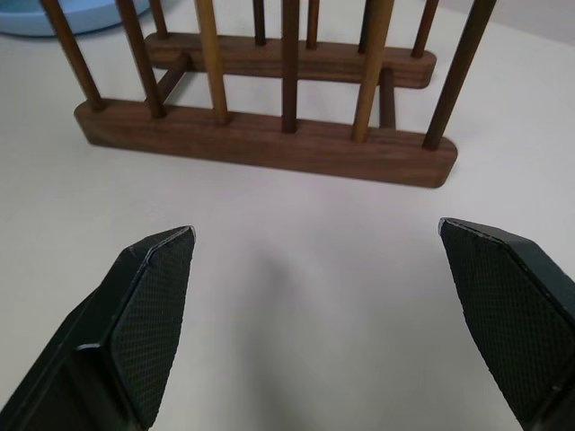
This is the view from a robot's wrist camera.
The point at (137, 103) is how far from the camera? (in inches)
8.3
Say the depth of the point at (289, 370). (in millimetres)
124
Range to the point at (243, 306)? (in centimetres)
13.6
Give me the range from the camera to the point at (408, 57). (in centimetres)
25.3
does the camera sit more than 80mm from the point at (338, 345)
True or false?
True.
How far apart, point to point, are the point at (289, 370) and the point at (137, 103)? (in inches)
6.8
